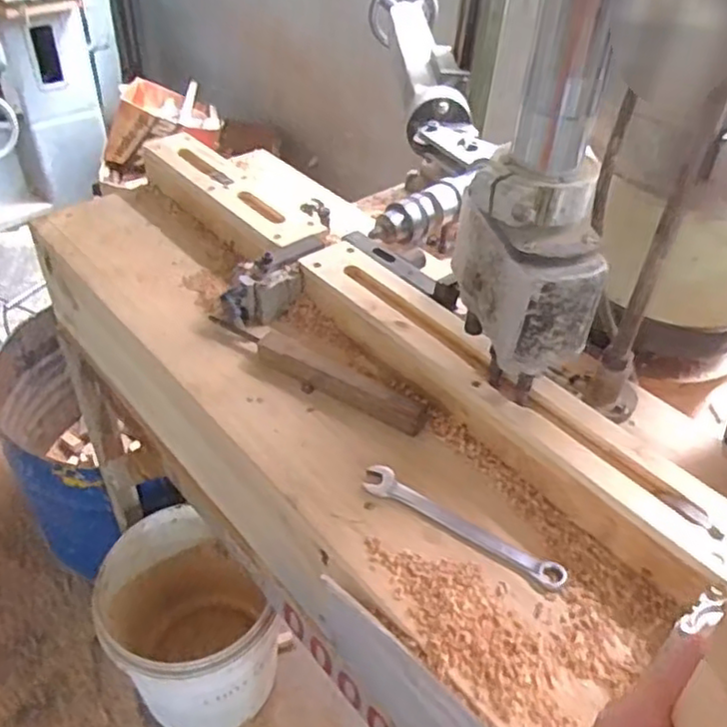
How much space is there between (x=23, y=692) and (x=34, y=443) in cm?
56.8

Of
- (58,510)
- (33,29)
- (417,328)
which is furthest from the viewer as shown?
(33,29)

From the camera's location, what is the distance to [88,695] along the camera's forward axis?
1319 mm

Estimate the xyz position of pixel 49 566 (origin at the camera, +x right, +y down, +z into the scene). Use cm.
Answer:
(-67.2, 43.5, 146.7)

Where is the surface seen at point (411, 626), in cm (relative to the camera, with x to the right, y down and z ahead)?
(3.4, 18.7, 48.5)

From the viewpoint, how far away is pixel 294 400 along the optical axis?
0.647 metres

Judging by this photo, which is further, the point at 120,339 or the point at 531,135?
the point at 120,339

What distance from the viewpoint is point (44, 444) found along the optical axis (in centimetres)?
166.1

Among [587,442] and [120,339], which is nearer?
[587,442]

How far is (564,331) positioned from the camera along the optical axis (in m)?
0.490

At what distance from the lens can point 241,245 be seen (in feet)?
2.684

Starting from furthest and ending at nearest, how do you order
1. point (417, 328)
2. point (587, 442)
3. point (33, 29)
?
point (33, 29)
point (417, 328)
point (587, 442)

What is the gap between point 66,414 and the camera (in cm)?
168.2

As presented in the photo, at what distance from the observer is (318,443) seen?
24.15 inches

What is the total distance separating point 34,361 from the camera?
5.050 ft

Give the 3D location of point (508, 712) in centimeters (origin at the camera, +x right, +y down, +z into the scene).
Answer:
(9.5, 22.7, 44.3)

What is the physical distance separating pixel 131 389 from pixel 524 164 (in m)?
0.554

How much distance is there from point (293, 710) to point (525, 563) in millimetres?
999

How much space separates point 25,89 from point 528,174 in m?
2.545

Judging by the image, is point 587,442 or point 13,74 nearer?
point 587,442

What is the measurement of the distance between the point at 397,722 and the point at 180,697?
0.697 metres

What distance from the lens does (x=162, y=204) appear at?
91.1 cm

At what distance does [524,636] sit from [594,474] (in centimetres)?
13.6
